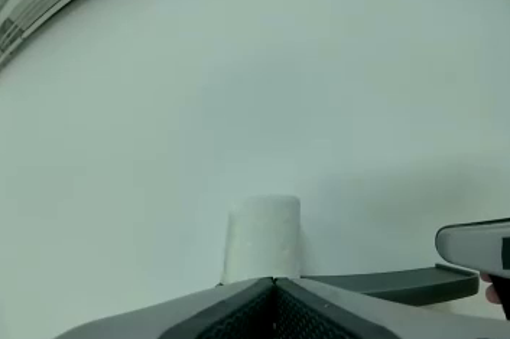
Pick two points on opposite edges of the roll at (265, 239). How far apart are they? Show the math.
Physical size ≈ 8.1 cm
Edge pixels: (226, 239), (301, 239)
Apparent size = 301 − 226 = 75 px
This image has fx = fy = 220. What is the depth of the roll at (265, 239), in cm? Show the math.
Distance = focal length × physical size ÷ apparent size = 220 × 8.1 ÷ 75 = 23.8 cm
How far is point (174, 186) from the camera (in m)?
0.380
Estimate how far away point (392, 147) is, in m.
0.326
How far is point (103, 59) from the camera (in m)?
0.584
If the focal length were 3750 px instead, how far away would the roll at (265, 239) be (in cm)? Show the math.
Distance = focal length × physical size ÷ apparent size = 3750 × 8.1 ÷ 75 = 405.0 cm
